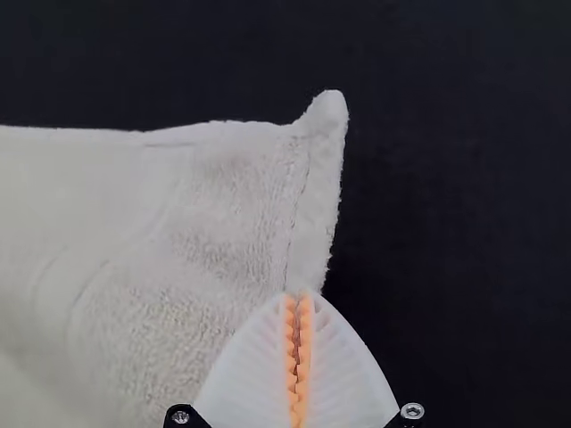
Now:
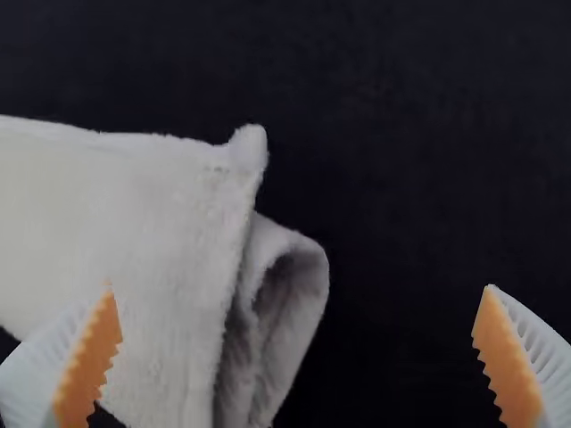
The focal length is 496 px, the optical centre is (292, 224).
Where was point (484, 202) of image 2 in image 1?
out of view
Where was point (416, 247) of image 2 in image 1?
out of view
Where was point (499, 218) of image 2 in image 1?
out of view
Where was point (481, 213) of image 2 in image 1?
out of view
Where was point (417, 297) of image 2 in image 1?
out of view
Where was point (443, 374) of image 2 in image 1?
out of view
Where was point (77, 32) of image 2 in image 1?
out of view
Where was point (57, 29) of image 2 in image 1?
out of view
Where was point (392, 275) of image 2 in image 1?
out of view
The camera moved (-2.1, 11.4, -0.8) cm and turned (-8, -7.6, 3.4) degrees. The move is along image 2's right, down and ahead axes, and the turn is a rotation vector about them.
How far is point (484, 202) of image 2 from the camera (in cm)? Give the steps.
In image 1: out of view, so can't triangulate
Estimated depth ≈ 14.7 cm
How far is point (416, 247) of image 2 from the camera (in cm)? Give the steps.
In image 1: out of view, so can't triangulate
Estimated depth ≈ 15.2 cm
